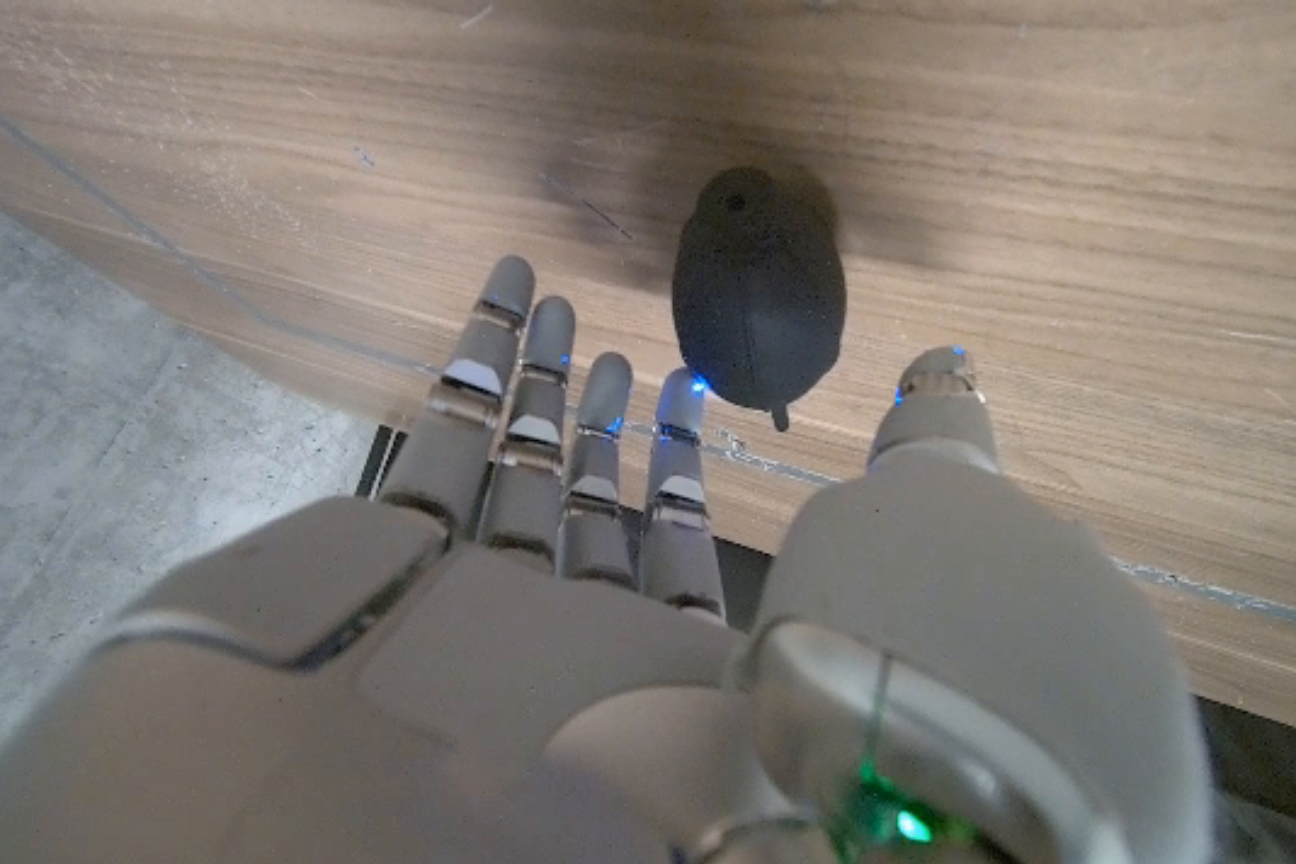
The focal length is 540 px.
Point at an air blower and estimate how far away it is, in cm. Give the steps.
Location: (760, 275)
Edges: (678, 248), (839, 338)
Size in pixels = √((839 − 678)² + (338 − 248)²) = 184 px
Real size ≈ 4.8 cm
Distance = focal length × real size ÷ size in pixels = 540 × 4.8 ÷ 184 = 14.1 cm
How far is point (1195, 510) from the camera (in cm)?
23.2
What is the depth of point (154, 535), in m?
0.61
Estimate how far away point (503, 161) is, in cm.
18.8
